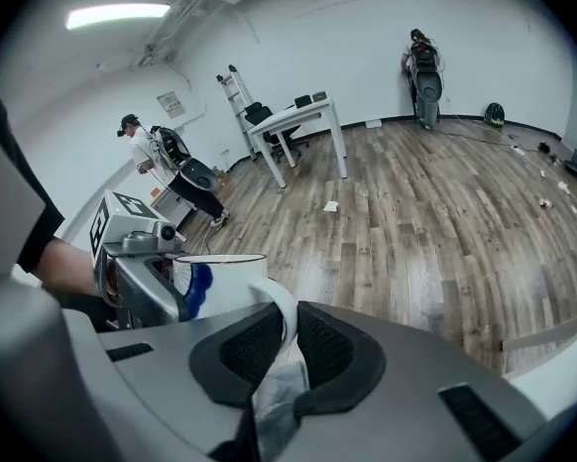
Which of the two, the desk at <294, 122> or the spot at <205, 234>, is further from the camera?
spot at <205, 234>
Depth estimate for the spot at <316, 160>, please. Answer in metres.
2.03
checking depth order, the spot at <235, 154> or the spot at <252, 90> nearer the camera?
spot at <252, 90>
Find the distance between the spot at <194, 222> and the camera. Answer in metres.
2.37
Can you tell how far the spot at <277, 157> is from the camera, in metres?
2.68
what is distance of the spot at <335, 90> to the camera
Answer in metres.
1.95
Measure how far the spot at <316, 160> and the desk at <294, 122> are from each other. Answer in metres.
0.82
